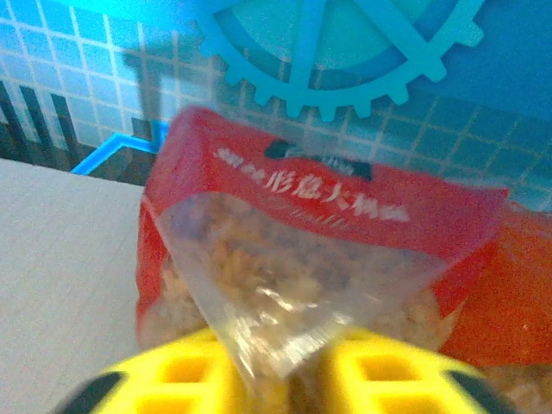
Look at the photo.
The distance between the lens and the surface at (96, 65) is thirty-eight centimetres.
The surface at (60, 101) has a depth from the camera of forty-two centimetres.
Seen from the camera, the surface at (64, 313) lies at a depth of seventeen centimetres.
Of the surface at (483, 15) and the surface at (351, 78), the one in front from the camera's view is the surface at (483, 15).
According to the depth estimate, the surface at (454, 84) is thirty centimetres from the camera.
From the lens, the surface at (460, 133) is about thirty-three centimetres away.
